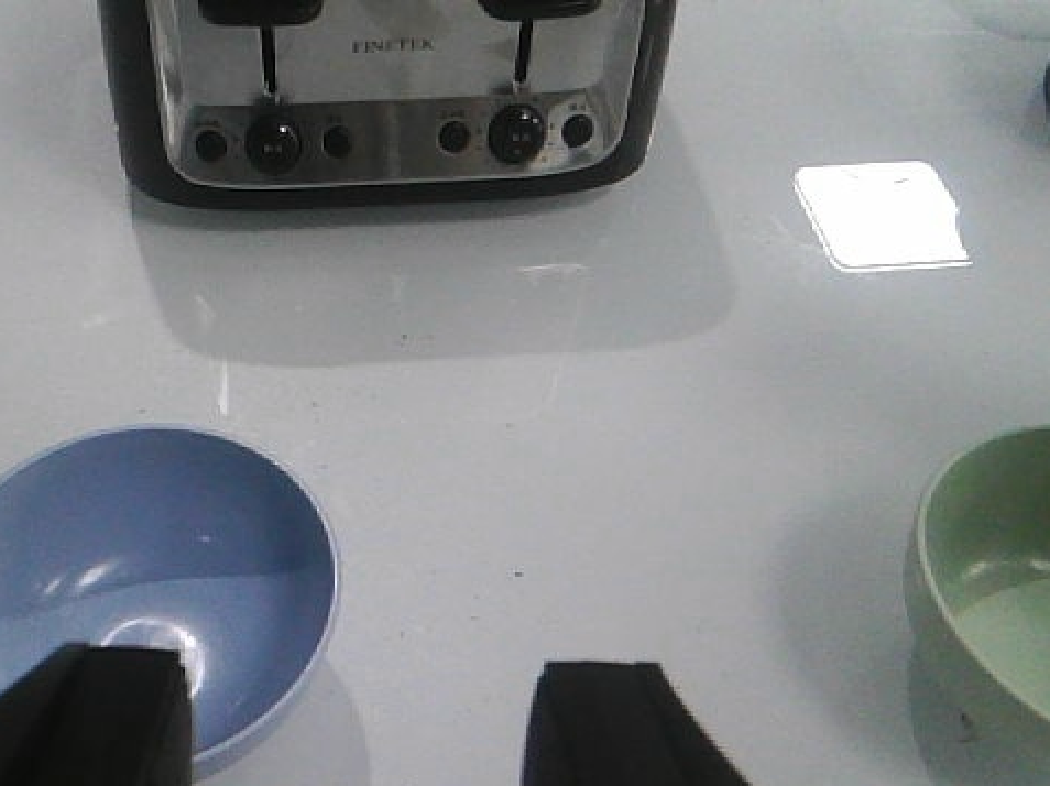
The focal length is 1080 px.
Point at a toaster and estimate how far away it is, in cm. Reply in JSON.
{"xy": [249, 100], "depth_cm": 50.0}
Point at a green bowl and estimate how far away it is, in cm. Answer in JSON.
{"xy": [989, 549], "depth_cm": 40.7}
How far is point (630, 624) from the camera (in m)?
0.408
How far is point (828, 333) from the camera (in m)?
0.502
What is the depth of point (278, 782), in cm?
37.1
